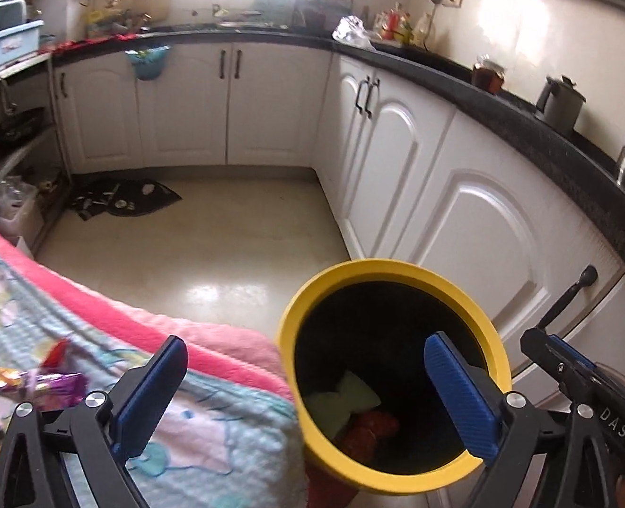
What's the distance between the pale green wrapper at pixel <349, 398> and the dark countertop at pixel <526, 123>?
Options: 18 inches | 11 inches

18 inches

What's the distance between the dark mat at pixel <122, 198> and the pale floor at pixel <207, 252>?
Options: 15 inches | 33 inches | 10 inches | 22 inches

22 inches

What's the distance between the yellow-rimmed bin at pixel <397, 269> and the red wrapper at pixel <371, 432>?
Options: 18 inches | 10 inches

10 inches

What's the distance between pixel <122, 182> and pixel <247, 398>?
Options: 87 inches | 135 inches | 210 inches | 56 inches

56 inches

